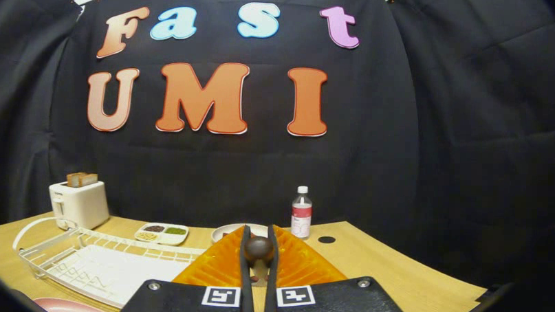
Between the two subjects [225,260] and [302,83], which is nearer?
[225,260]

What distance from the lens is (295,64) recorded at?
81.1 cm

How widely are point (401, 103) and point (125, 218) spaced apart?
1.27 m

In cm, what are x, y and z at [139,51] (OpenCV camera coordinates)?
(-58.0, -50.1, 72.5)

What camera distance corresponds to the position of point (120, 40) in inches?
27.85

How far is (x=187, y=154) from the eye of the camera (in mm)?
765

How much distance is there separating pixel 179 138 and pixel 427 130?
101.2 cm

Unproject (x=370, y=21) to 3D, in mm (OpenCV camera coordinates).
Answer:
(475, -722, 836)

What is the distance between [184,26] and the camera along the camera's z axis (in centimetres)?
74.9

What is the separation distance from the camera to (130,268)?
34.7cm

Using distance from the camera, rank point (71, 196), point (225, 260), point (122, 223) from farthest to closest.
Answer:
point (122, 223) → point (71, 196) → point (225, 260)

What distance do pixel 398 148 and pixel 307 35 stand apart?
2.169 feet

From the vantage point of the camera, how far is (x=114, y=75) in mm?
713

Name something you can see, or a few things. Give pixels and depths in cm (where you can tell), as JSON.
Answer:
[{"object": "small bottle", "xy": [300, 213], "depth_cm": 61.8}, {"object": "white toaster", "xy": [79, 204], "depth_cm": 43.2}, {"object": "dark brown spoon", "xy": [258, 247]}, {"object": "white wire dish rack", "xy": [100, 266]}]

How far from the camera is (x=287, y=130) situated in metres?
0.81

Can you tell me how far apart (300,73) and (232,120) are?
0.34m

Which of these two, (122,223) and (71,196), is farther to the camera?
(122,223)

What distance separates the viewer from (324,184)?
834 millimetres
